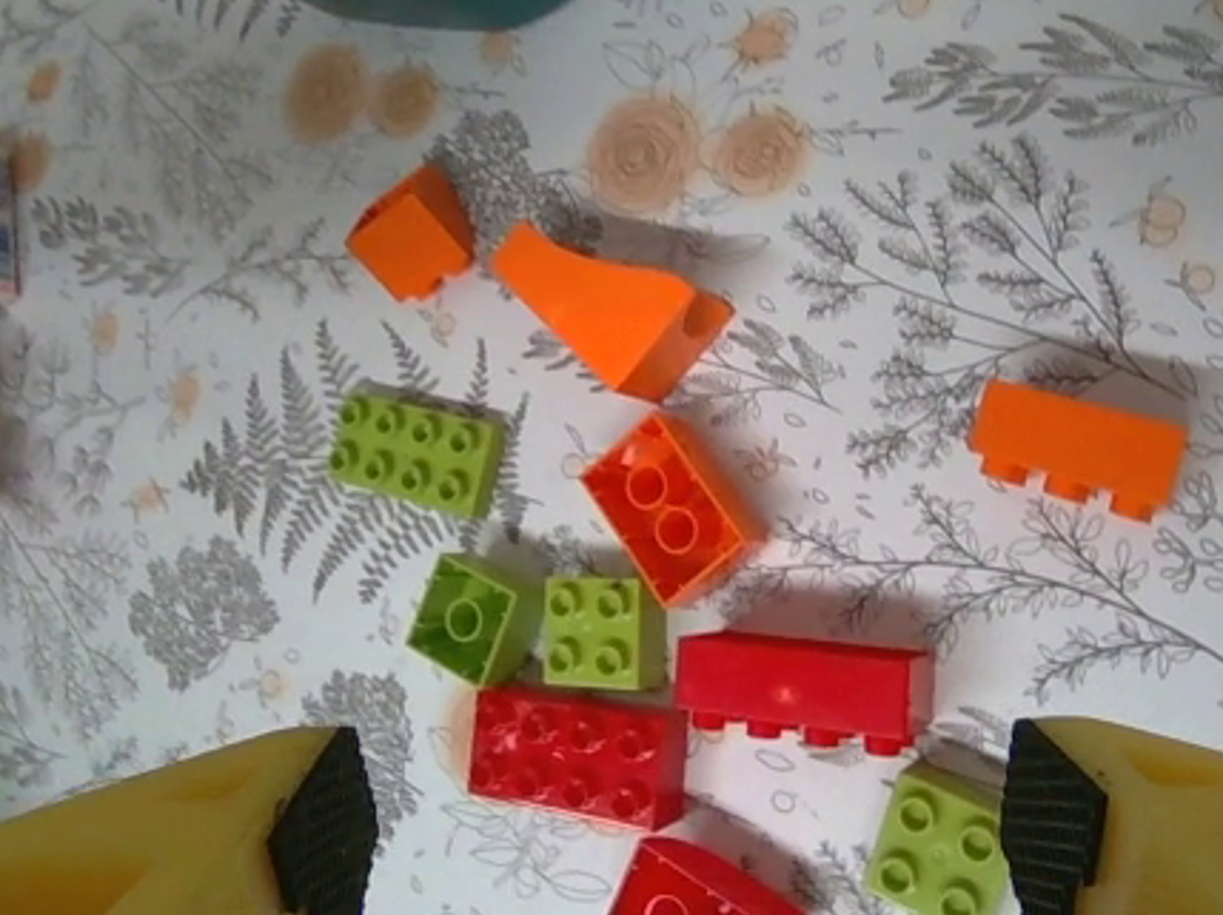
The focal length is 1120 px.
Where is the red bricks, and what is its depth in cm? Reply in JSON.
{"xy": [577, 756], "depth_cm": 32.1}
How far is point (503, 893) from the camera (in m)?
0.34
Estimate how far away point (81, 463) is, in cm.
45.9
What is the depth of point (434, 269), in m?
0.38
